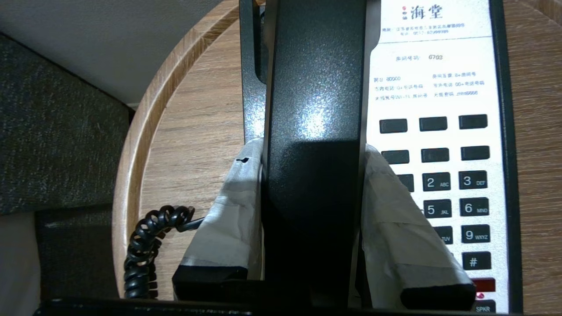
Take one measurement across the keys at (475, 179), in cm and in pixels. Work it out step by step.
True size ≈ 1.5 cm
Opposite edges: (459, 180), (486, 179)
Size in the image = sqrt((486 - 459)^2 + (180 - 179)^2) = 27 px
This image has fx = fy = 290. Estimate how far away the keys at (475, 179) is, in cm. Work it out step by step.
Depth = focal length * true size / size in the image = 290 * 1.5 / 27 = 16.1 cm
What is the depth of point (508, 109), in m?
0.153
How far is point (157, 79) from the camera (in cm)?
21.4
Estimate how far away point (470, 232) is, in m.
0.155
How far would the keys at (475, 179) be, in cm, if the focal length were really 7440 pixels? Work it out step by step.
Depth = focal length * true size / size in the image = 7440 * 1.5 / 27 = 413.3 cm
